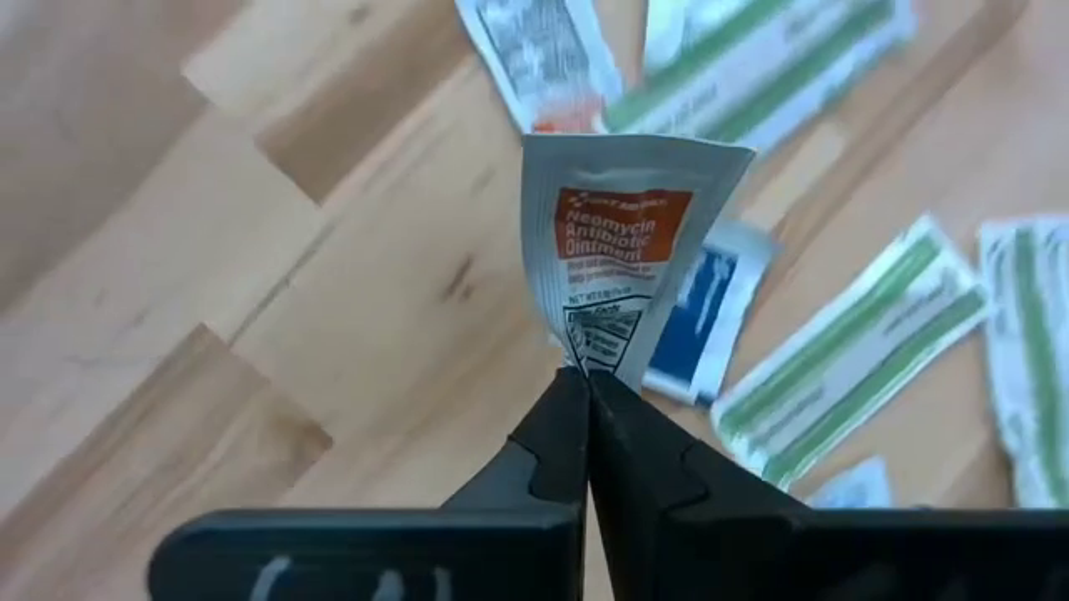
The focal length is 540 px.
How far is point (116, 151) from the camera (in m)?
0.13
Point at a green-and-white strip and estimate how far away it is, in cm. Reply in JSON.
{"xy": [911, 306], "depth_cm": 16.0}
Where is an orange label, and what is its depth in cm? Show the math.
Pixel: (622, 226)
Endpoints: (555, 225), (677, 227)
Size in pixels = sqrt((677 - 555)^2 + (227 - 225)^2) = 122 px
True size ≈ 2.4 cm
Depth = focal length * true size / size in pixels = 540 * 2.4 / 122 = 10.6 cm
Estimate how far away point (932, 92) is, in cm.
15.7
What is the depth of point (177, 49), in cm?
12.8
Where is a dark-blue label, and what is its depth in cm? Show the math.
Pixel: (680, 344)
Endpoints: (669, 375), (719, 251)
Size in pixels = sqrt((719 - 669)^2 + (375 - 251)^2) = 134 px
True size ≈ 3.7 cm
Depth = focal length * true size / size in pixels = 540 * 3.7 / 134 = 14.9 cm
